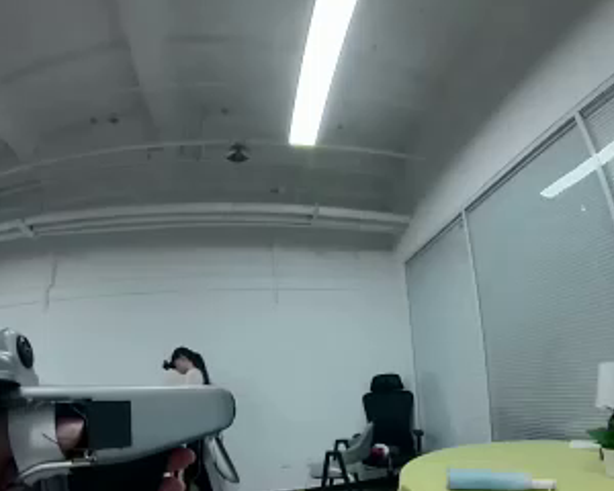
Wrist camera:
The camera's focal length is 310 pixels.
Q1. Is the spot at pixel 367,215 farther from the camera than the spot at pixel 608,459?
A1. yes

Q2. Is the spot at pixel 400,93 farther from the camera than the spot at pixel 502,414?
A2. yes

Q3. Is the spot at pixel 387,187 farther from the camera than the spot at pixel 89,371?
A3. yes

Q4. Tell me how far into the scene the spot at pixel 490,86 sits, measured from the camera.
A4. about 2.06 m

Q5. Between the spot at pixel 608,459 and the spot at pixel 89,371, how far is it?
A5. about 3.86 m

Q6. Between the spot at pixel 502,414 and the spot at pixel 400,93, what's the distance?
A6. about 2.83 m

